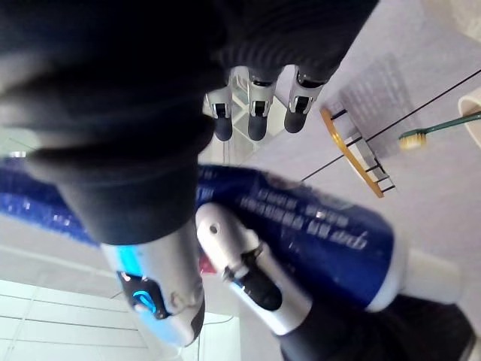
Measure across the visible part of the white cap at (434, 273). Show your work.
Real size: about 1.5 cm
Edge pixels: (429, 299), (438, 258)
Size in pixels = sqrt((438 - 429)^2 + (299 - 258)^2) = 42 px
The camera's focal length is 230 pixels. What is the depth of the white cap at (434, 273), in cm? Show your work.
Depth = focal length * real size / size in pixels = 230 * 1.5 / 42 = 8.2 cm
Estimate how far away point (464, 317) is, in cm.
9.1
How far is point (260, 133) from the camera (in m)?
0.191
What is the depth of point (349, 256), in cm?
7.6
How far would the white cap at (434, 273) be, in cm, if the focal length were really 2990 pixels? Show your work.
Depth = focal length * real size / size in pixels = 2990 * 1.5 / 42 = 106.8 cm
